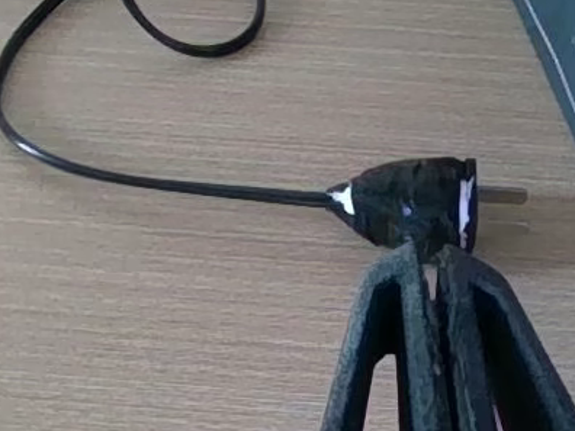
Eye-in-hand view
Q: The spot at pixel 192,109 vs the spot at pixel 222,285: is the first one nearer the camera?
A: No
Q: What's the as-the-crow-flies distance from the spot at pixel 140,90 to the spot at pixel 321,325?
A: About 11.1 cm apart.
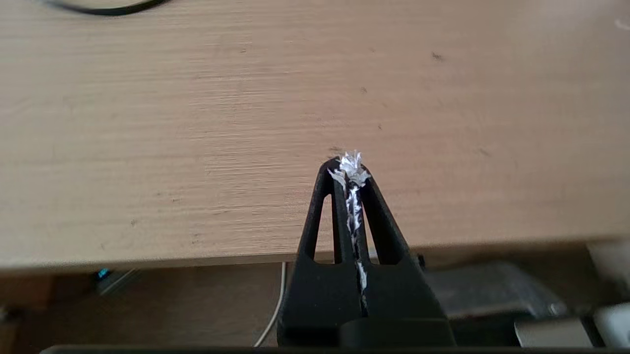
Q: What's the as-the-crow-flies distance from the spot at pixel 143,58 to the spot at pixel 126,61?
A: About 1.5 cm apart.
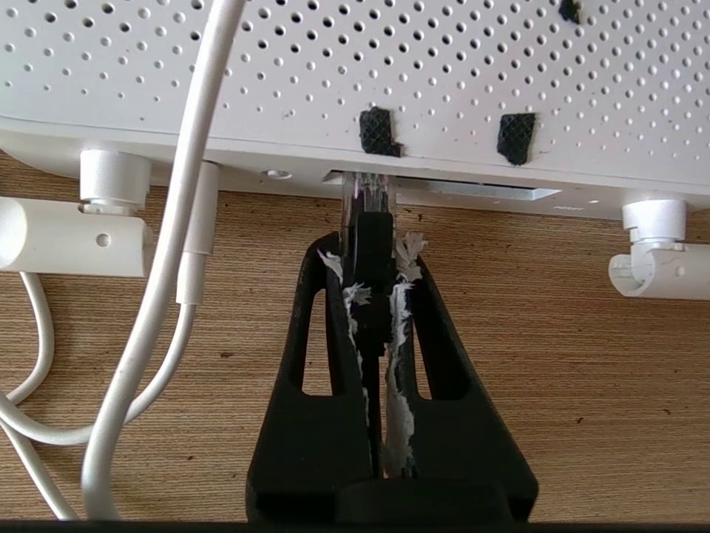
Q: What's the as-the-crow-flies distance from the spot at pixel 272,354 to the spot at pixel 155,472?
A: About 4.3 cm apart.
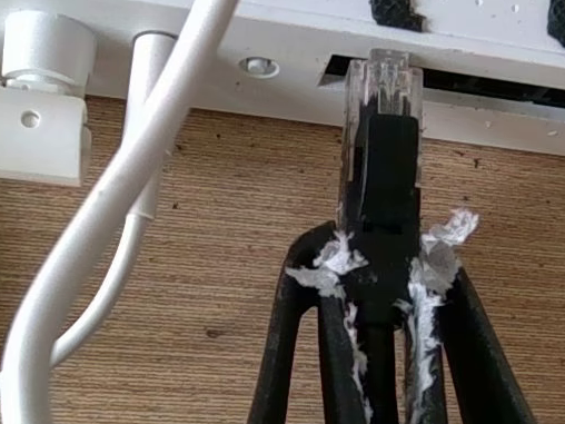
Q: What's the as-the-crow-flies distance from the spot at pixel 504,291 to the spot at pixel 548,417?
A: About 2.8 cm apart.
